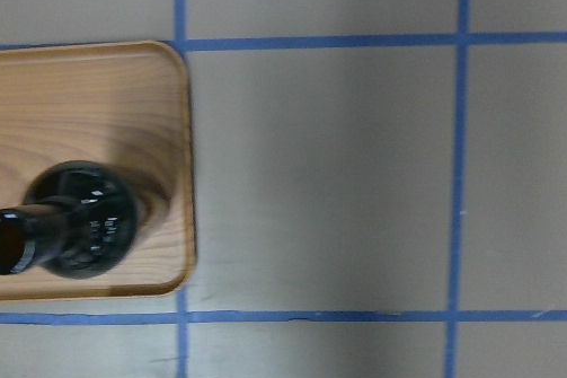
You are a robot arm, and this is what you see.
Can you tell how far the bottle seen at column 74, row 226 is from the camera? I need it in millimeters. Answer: 276 millimeters
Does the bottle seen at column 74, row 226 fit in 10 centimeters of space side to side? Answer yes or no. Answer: yes
